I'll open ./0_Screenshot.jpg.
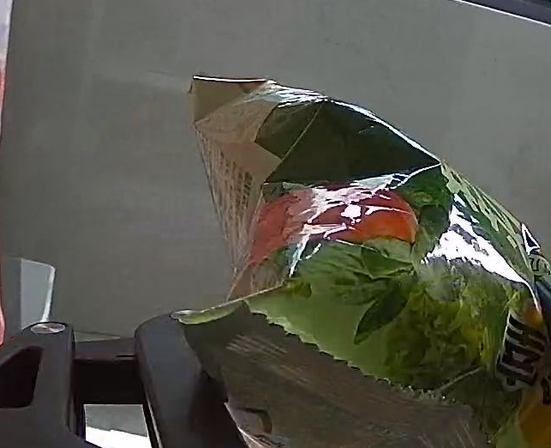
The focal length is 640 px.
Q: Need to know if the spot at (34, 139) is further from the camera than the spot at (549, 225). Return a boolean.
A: false
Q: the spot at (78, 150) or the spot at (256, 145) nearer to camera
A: the spot at (256, 145)
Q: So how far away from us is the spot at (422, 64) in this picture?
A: 1.48 m
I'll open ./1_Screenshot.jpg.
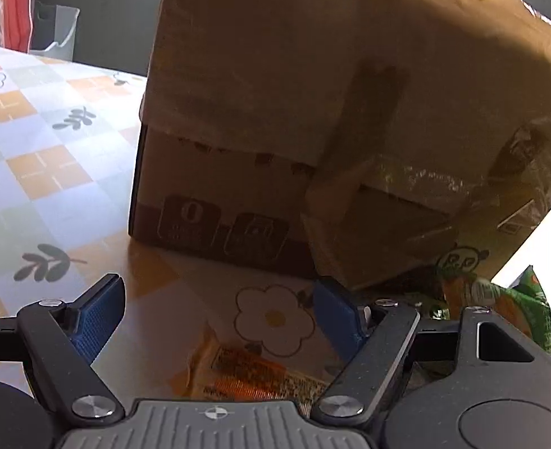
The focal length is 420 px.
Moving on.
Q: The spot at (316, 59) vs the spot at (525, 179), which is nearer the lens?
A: the spot at (316, 59)
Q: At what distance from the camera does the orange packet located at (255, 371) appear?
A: 0.21 m
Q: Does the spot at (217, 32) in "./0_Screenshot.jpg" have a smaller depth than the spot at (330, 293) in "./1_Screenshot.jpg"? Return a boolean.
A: false
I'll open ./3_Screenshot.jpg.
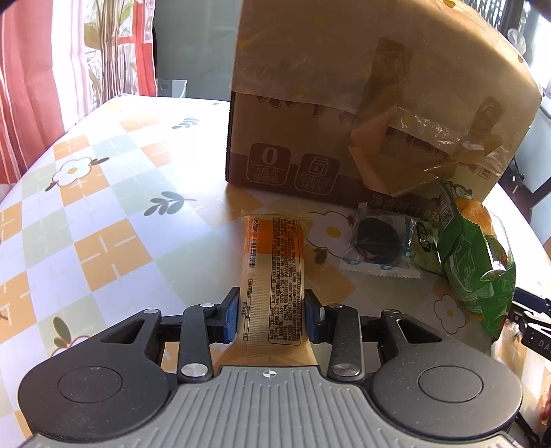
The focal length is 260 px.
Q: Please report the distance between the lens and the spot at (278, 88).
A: 0.17 m
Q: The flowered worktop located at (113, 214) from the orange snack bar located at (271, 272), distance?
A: 0.16 m
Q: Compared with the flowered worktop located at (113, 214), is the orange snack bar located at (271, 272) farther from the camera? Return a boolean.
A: false
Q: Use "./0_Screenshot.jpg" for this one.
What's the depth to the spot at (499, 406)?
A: 0.10 m
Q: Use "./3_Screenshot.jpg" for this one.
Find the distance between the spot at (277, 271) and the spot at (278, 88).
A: 0.13 m
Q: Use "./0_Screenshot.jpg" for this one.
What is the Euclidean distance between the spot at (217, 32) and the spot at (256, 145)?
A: 1.30 m
